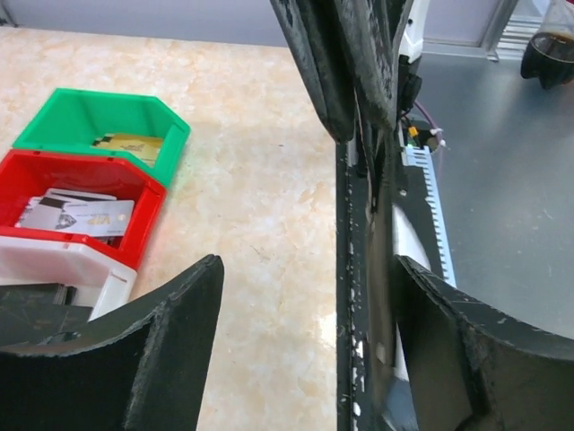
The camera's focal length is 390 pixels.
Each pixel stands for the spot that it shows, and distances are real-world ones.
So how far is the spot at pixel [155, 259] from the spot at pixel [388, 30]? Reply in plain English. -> The spot at pixel [155, 259] and the spot at pixel [388, 30] are 0.436 m apart.
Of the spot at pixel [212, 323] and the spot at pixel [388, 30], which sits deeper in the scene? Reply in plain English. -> Comparing the spot at pixel [388, 30] and the spot at pixel [212, 323], the more distant object is the spot at pixel [212, 323].
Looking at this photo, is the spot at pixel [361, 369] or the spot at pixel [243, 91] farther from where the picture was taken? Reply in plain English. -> Ranking the spot at pixel [361, 369] and the spot at pixel [243, 91] by depth, the farther comes out as the spot at pixel [243, 91].
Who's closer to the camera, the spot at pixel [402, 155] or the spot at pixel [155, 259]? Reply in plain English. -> Of the spot at pixel [155, 259] and the spot at pixel [402, 155], the one nearer the lens is the spot at pixel [155, 259].
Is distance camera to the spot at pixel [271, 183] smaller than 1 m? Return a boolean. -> True
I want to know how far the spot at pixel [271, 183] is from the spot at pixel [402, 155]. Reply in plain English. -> The direct distance between the spot at pixel [271, 183] and the spot at pixel [402, 155] works out to 0.207 m.
